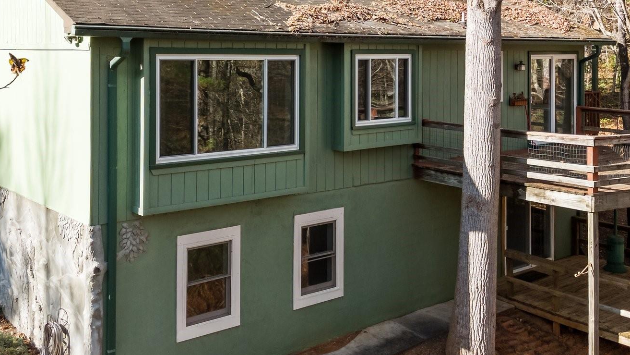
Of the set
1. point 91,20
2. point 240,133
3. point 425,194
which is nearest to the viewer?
point 91,20

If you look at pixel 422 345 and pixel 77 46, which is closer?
pixel 77 46

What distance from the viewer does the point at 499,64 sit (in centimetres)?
909

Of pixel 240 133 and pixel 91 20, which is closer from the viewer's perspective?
pixel 91 20

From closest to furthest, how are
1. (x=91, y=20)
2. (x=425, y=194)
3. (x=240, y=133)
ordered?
(x=91, y=20) → (x=240, y=133) → (x=425, y=194)

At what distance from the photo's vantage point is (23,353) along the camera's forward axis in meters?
9.39

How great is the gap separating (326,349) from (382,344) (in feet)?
2.74

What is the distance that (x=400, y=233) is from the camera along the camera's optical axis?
11.3 m

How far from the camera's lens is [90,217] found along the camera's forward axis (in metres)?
8.16

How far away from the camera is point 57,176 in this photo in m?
8.94

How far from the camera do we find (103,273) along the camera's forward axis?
8.22 meters

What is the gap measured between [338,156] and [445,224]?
8.98 ft

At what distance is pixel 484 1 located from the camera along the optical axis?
902cm

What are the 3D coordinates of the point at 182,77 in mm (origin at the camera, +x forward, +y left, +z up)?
(8386, 1593, 1199)

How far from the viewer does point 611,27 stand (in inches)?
811

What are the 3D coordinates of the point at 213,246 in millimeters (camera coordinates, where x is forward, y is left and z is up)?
(9205, 1331, -897)

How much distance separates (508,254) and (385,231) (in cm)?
201

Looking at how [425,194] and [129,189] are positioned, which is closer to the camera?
[129,189]

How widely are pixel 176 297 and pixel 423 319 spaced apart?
4.31 meters

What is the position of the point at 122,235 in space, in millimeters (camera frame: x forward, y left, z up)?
(8298, 2268, -677)

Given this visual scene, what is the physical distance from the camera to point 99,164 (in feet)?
26.9

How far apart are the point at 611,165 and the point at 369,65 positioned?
143 inches

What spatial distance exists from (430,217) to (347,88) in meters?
3.00
